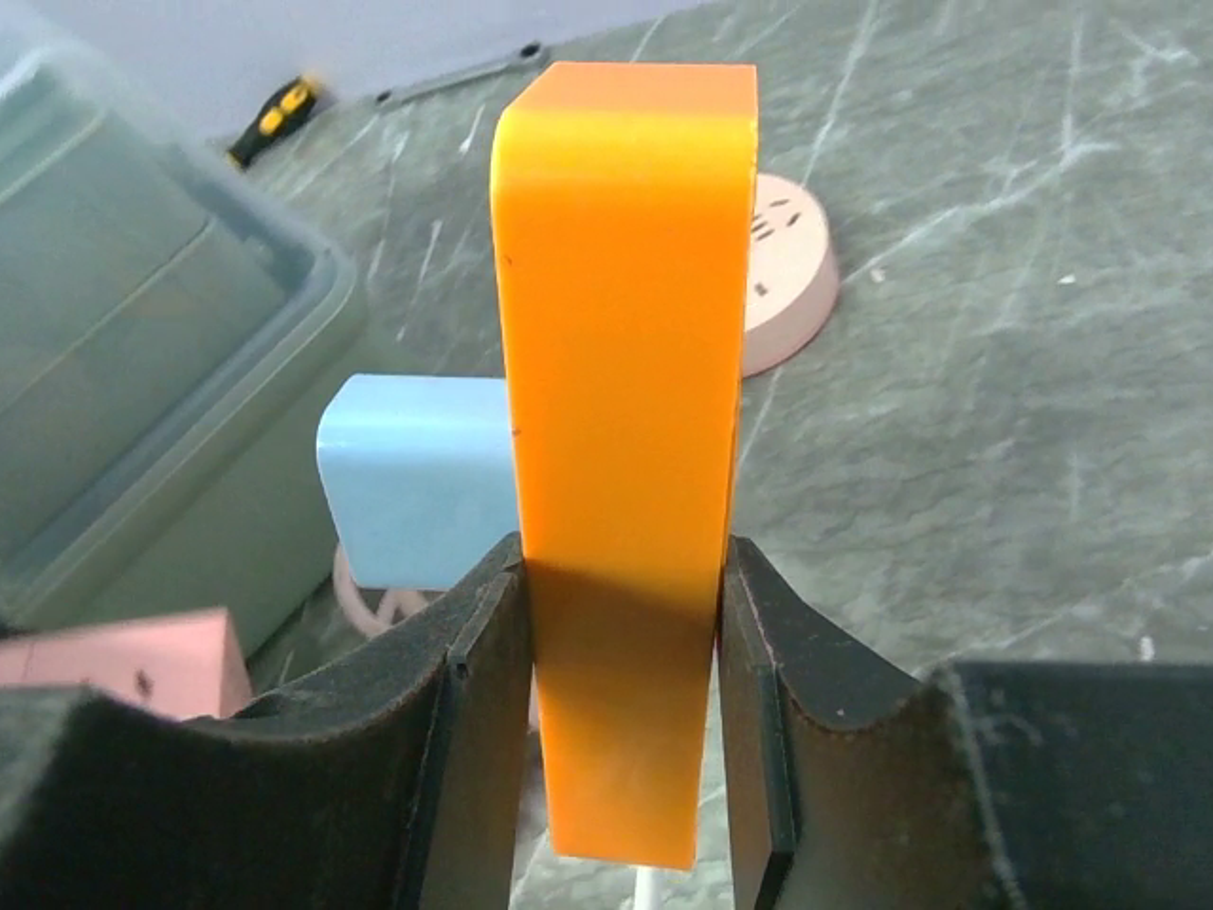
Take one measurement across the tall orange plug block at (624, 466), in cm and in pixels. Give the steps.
Actual span ≈ 3.1 cm
Endpoints: (516, 466), (734, 466)
Span in pixels = 734 − 516 = 218 px
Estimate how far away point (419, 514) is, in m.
0.15
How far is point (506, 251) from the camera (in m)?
0.10
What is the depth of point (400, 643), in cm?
9.9
